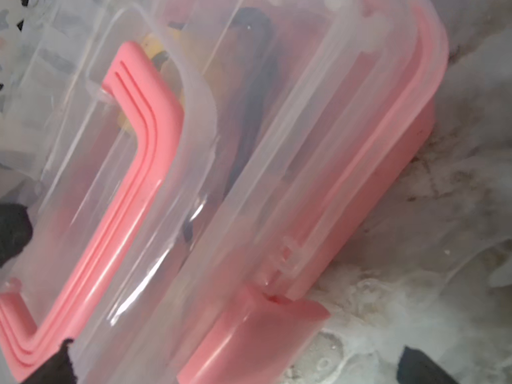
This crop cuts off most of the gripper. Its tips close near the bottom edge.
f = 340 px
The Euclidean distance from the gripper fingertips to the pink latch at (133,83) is 92 mm.
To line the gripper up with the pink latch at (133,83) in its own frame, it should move 38 mm left and 63 mm up.
